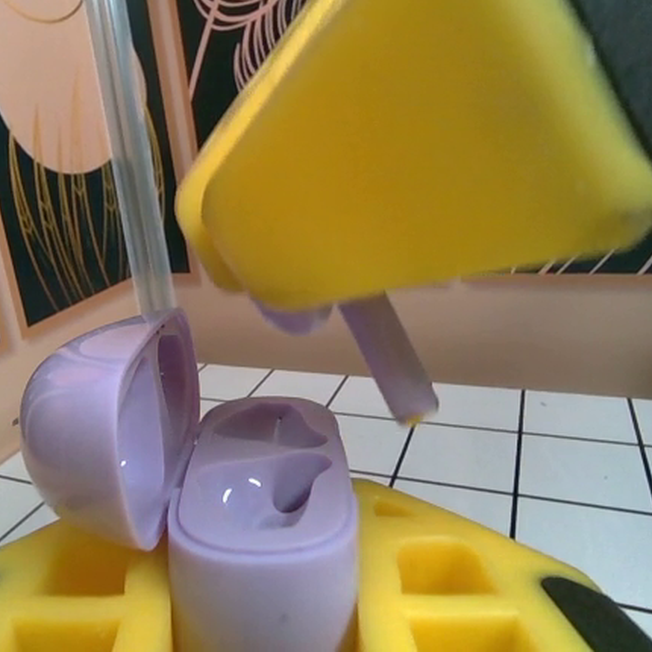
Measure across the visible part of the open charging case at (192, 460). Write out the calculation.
Actual size ≈ 4.4 cm
Edges: (76, 339), (349, 625)
Size in the image = √((349 - 76)² + (625 - 339)²) = 395 px
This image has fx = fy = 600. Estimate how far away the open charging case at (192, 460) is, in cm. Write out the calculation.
Distance from the camera = focal length · actual size / size in the image = 600 · 4.4 / 395 = 6.7 cm
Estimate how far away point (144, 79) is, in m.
0.820
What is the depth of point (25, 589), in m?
0.061
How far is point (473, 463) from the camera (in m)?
0.536
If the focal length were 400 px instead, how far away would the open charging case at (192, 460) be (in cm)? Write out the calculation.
Distance from the camera = focal length · actual size / size in the image = 400 · 4.4 / 395 = 4.5 cm
